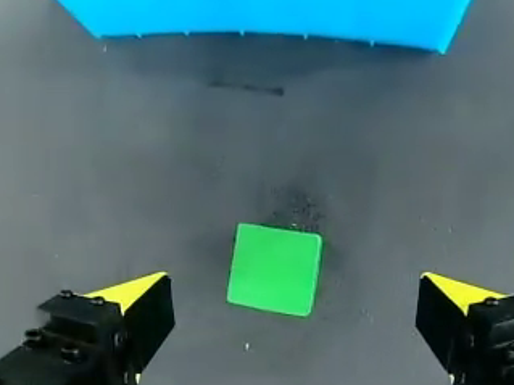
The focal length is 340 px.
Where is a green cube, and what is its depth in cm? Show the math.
Pixel: (273, 276)
Edge pixels: (233, 263), (316, 276)
Span in pixels = √((316 - 233)² + (276 - 263)²) = 84 px
Physical span ≈ 2.8 cm
Distance = focal length × physical span / span in pixels = 340 × 2.8 / 84 = 11.3 cm
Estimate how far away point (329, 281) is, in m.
0.132
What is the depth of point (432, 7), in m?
0.128
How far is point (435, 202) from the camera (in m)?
0.138
